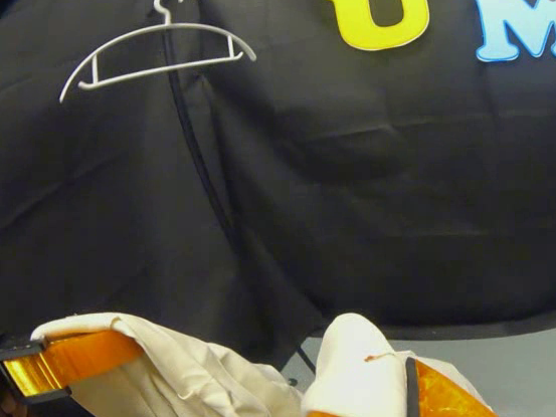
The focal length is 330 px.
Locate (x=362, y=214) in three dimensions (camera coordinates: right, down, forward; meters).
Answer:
(0.259, 0.021, 0.958)

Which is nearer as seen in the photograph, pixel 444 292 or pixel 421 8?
pixel 421 8

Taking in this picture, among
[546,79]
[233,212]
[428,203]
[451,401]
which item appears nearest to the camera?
[451,401]

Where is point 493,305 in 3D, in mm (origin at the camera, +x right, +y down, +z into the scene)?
(763, 416, 923)

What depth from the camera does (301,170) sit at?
981 millimetres

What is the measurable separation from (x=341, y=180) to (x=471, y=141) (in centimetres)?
39.7

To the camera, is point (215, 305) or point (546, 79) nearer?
point (546, 79)

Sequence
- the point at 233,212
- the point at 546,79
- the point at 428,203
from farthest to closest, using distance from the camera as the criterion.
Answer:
1. the point at 233,212
2. the point at 428,203
3. the point at 546,79

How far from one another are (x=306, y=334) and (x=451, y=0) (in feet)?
4.708

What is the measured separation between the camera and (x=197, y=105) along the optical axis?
40.37 inches

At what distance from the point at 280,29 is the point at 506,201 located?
0.908 m

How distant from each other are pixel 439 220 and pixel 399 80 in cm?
48.0

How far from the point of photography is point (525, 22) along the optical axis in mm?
494

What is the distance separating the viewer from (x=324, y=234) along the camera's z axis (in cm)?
105.6

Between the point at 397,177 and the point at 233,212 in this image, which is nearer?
the point at 397,177

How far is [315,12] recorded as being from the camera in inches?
30.89

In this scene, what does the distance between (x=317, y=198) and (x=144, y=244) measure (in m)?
0.617

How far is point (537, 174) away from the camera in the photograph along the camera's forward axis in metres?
0.648

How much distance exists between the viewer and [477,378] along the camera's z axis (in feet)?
2.453

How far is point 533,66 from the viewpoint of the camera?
1.755 feet

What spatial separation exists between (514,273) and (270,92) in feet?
3.422

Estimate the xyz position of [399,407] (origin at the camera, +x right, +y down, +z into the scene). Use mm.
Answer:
(35, 80, 86)

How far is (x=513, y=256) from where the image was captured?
79.6cm
